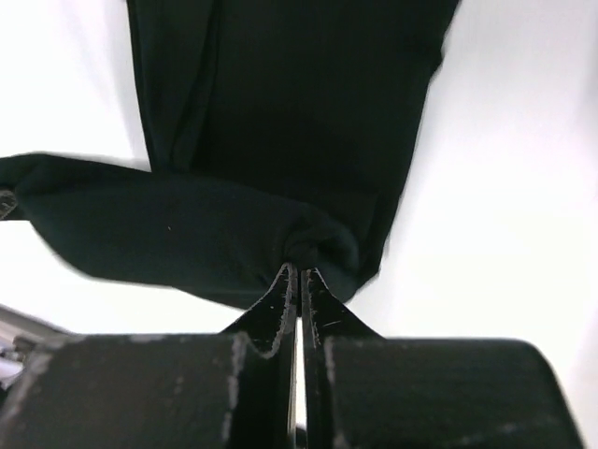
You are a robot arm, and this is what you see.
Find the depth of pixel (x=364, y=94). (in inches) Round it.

10in

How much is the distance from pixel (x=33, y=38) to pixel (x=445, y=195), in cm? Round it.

41cm

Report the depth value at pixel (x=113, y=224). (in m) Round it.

0.19m

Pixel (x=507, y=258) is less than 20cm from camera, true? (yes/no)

No

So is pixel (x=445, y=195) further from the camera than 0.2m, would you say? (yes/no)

Yes

